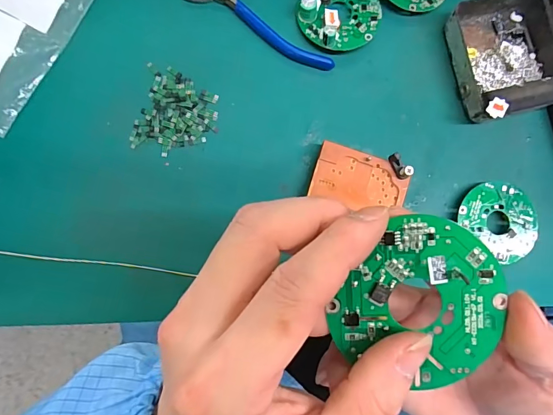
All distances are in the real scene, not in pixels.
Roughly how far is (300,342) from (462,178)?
242 millimetres

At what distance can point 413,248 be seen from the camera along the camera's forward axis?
0.138 meters

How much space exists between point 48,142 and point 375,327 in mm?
267

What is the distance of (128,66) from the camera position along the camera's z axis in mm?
297

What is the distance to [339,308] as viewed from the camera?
0.144 meters

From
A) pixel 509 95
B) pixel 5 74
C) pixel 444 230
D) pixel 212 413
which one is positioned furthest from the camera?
pixel 5 74

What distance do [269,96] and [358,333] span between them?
209mm

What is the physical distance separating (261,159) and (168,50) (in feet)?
0.346

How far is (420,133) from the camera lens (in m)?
0.301

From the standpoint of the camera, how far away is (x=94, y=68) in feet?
0.971

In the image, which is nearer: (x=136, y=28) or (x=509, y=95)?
(x=509, y=95)

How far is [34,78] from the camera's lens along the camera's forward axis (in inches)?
11.61

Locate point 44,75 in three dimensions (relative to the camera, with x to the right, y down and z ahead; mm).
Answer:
(-161, -94, 295)

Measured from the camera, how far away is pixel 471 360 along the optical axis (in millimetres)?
136

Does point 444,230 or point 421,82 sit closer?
point 444,230

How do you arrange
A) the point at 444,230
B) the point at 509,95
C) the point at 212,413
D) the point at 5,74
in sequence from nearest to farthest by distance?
the point at 212,413
the point at 444,230
the point at 509,95
the point at 5,74

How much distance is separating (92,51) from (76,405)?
0.233 m

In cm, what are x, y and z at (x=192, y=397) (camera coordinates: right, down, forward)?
(-2.3, 5.4, 11.3)

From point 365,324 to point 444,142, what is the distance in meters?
0.213

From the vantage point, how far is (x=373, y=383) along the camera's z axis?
126 millimetres

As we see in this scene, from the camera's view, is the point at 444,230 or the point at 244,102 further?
the point at 244,102

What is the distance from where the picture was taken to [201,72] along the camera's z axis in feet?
0.978

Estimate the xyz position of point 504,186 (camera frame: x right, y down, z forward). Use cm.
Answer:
(18.2, -1.7, 28.6)
